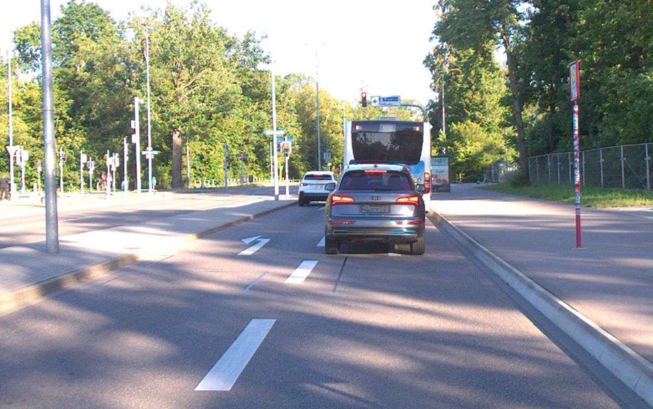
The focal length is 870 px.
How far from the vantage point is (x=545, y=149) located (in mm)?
64975

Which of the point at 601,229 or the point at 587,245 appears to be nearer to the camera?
the point at 587,245

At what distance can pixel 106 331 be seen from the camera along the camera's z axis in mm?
8565

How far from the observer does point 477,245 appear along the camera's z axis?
55.7ft

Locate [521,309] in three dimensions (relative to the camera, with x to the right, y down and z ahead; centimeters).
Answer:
(222, 114, 981)

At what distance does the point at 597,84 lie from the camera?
1903 inches

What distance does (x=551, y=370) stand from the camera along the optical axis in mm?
6864

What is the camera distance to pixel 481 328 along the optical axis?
28.4ft

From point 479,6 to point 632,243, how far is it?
133 feet

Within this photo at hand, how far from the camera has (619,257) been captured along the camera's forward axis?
12908mm

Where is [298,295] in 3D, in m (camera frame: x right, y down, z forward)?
(-0.34, 1.08, 11.04)

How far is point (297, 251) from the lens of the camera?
17174mm

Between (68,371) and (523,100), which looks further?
(523,100)

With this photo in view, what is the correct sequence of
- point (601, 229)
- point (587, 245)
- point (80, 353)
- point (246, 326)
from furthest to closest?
point (601, 229) → point (587, 245) → point (246, 326) → point (80, 353)

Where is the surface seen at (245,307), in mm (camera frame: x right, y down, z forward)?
(-921, 1120, 10085)

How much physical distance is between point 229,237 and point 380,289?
9551 mm

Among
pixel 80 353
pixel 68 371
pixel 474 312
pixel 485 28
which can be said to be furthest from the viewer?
pixel 485 28

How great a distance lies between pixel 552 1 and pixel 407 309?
151ft

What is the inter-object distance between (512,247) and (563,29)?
1618 inches

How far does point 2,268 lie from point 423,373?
8.10 m

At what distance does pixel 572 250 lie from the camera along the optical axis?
1422 centimetres

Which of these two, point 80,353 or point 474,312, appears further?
point 474,312

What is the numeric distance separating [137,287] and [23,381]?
17.3ft
